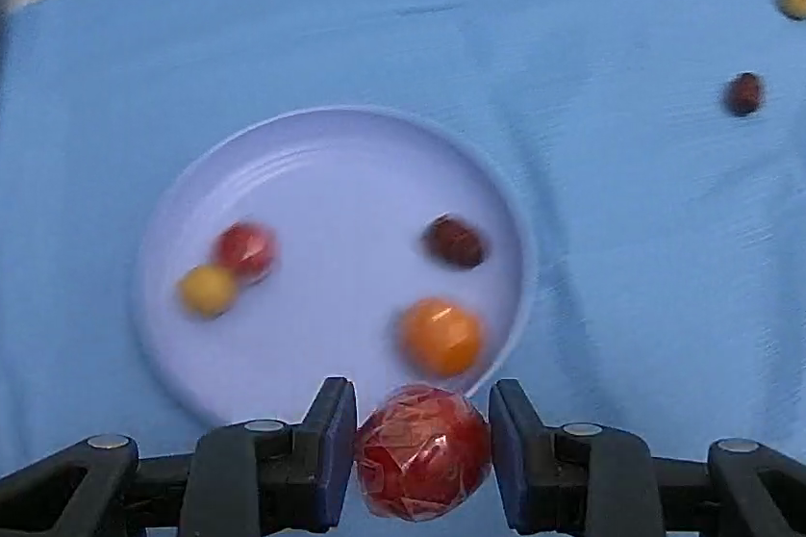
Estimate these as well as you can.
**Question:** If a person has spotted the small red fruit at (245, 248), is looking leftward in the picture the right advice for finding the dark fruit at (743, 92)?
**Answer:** no

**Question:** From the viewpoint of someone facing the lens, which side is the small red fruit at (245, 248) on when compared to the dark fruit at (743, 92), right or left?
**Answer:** right

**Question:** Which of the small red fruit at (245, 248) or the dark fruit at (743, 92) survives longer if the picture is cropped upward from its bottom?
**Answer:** the dark fruit

